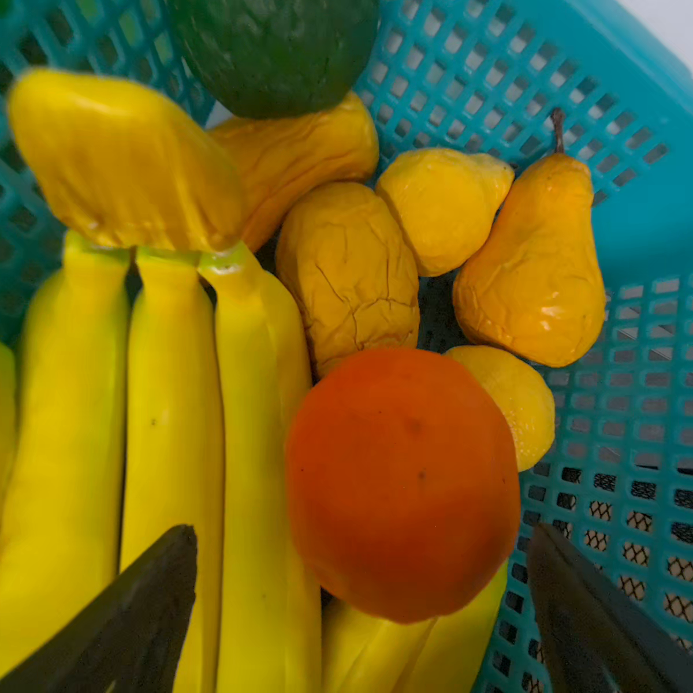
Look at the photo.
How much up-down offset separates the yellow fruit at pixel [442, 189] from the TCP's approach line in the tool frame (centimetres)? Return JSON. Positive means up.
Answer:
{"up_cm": 6.5}
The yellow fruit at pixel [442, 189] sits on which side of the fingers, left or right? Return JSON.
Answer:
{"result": "right"}
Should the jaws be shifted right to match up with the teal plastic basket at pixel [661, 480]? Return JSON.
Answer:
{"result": true}
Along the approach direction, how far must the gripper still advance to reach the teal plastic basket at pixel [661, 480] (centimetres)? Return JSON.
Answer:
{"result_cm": 4.2}
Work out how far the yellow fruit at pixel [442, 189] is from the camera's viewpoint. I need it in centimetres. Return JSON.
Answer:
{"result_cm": 15.9}
